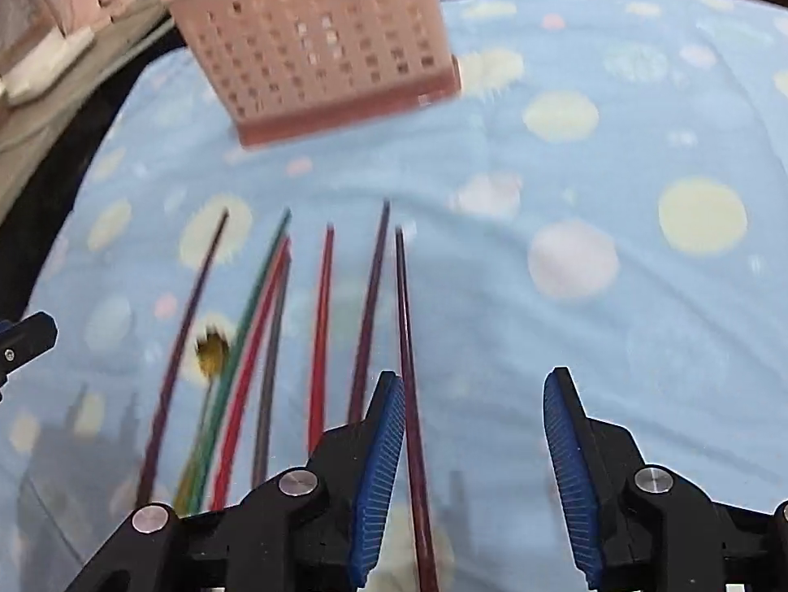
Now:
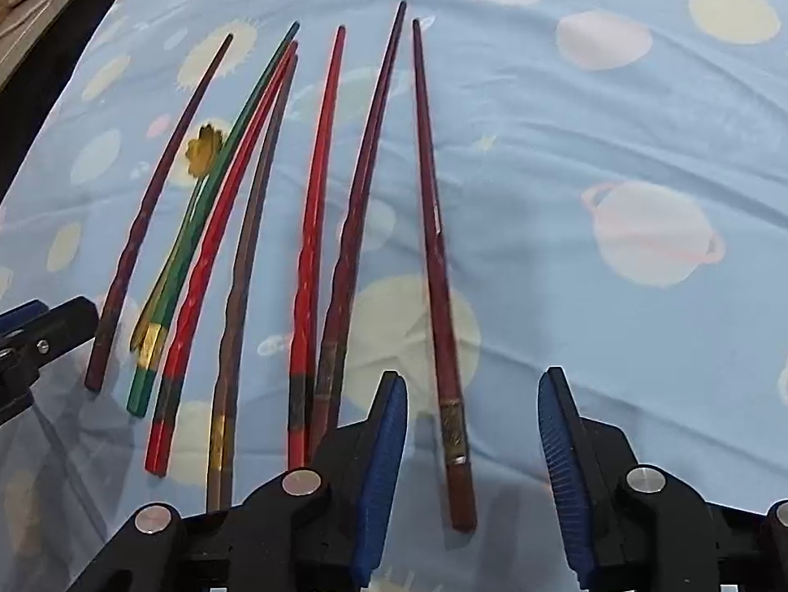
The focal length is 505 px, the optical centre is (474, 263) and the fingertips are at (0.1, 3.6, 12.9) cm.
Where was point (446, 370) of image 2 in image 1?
[426, 564]
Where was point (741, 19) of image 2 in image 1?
[708, 220]
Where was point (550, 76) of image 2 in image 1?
[521, 310]
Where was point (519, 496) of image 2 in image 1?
out of view
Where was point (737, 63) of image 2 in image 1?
[697, 279]
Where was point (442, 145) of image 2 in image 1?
[423, 381]
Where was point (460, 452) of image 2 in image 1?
out of view
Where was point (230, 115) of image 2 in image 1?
[233, 317]
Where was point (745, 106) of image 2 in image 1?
[697, 335]
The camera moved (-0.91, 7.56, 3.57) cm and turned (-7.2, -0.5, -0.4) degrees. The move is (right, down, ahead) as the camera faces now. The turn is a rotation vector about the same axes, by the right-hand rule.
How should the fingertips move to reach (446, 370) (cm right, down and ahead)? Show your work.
In image 1: (426, 564)
Lens distortion: too large to triangulate
Depth ≈ 15.8 cm
Right of the camera = (x - centre x) * depth / focal length = (446 - 474) * 15.8 / 505 = -0.9 cm
Down from the camera = (y - centre y) * depth / focal length = (370 - 263) * 15.8 / 505 = 3.3 cm
From the fingertips = (right, down, depth) - fingertips = (-0.9, 3.3, 15.8) - (0.1, 3.6, 12.9) = (-1.0, -0.3, 2.9) cm
Is that point where the fingertips would close? no
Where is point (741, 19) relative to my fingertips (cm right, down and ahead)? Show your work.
In image 1: (708, 220)
Lens distortion: too large to triangulate
Depth ≈ 22.0 cm
Right of the camera ≈ 14.3 cm
Down from the camera ≈ -13.1 cm
From the fingertips = (right, down, depth) - fingertips = (14.3, -13.1, 22.0) - (0.1, 3.6, 12.9) = (14.2, -16.7, 9.1) cm
Is that point where the fingertips would close? no
